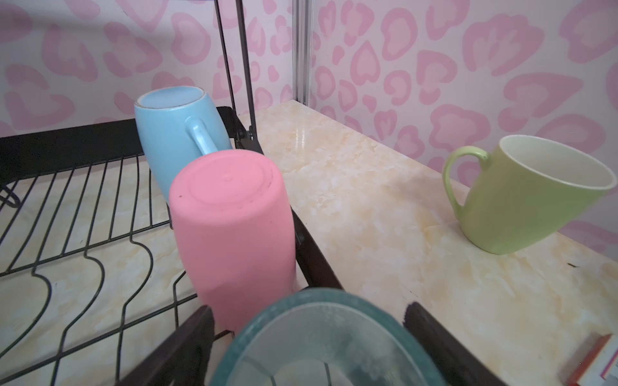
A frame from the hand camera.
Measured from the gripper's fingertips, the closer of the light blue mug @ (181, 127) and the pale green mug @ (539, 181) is the light blue mug.
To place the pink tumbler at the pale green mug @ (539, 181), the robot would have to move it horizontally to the right in the image.
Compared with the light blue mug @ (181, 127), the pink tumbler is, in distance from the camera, closer.
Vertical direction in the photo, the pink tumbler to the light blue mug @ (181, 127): up.
